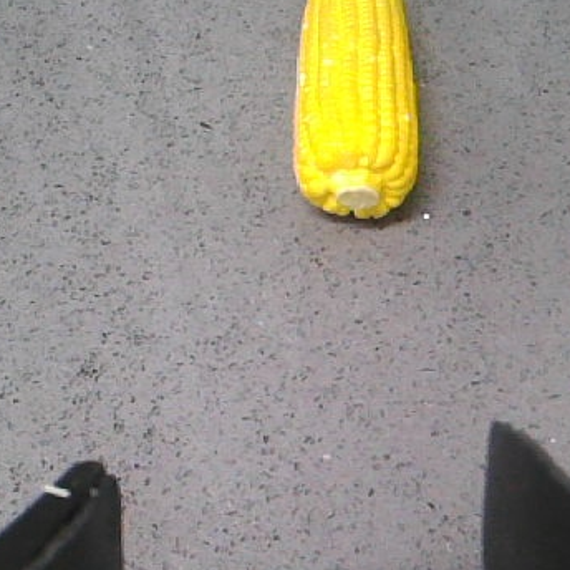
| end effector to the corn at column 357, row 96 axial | 23.5 centimetres |
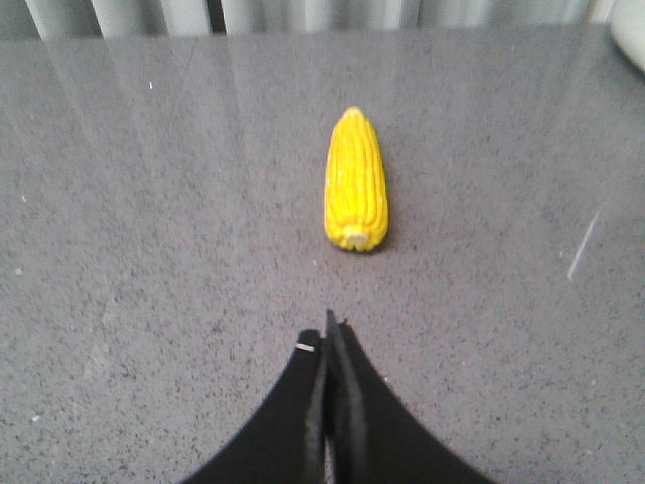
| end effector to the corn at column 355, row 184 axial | 28.6 centimetres |
